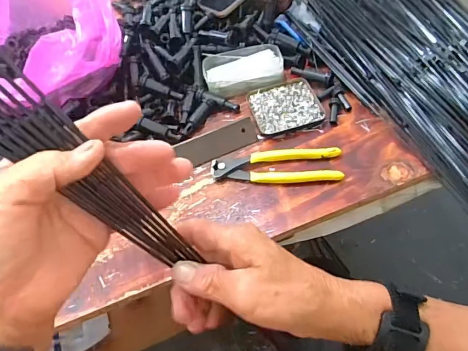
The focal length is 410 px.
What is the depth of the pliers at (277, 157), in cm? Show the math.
Edge pixels: (213, 178), (343, 173)
Actual size parallel to the image plane ~ 17.1 cm
Apparent size = sqrt((343 - 213)**2 + (178 - 173)**2) = 130 px
Depth = focal length * actual size / apparent size = 410 * 17.1 / 130 = 53.9 cm
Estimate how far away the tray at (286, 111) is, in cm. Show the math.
Edge pixels: (253, 120), (318, 98)
Actual size parallel to the image plane ~ 10.1 cm
Apparent size = sqrt((318 - 253)**2 + (120 - 98)**2) = 69 px
Depth = focal length * actual size / apparent size = 410 * 10.1 / 69 = 60.0 cm
